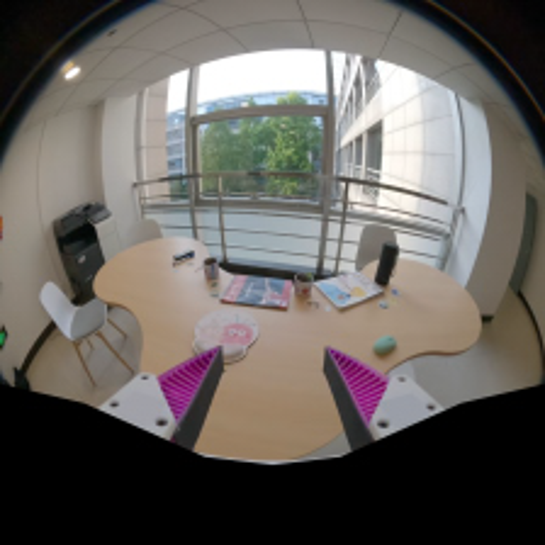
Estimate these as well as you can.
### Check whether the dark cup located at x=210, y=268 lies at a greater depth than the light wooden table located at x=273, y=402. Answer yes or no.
Yes

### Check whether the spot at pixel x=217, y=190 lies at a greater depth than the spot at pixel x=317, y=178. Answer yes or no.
Yes

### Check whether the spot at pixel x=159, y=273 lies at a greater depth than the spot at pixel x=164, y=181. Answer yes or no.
No

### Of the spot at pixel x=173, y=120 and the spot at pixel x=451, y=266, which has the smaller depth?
spot at pixel x=451, y=266

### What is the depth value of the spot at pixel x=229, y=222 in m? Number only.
2.34

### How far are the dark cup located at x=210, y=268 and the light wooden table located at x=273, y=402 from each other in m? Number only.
0.67

